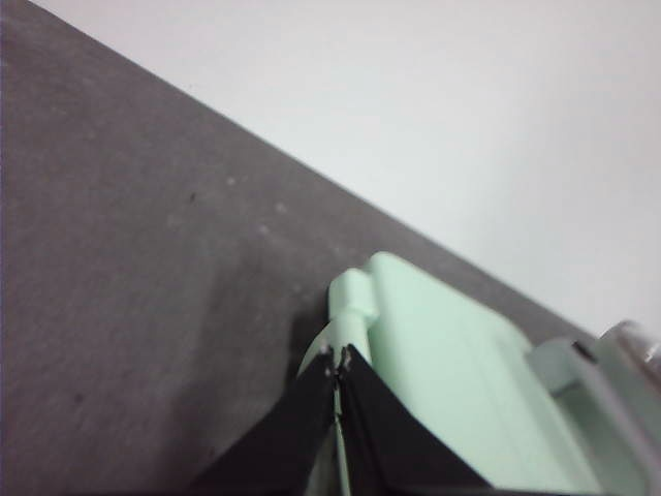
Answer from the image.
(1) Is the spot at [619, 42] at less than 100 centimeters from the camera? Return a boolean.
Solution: True
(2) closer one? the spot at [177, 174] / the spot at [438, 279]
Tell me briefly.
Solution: The spot at [177, 174], by the look of it.
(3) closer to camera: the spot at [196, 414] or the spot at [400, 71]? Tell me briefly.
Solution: The spot at [196, 414], it seems.
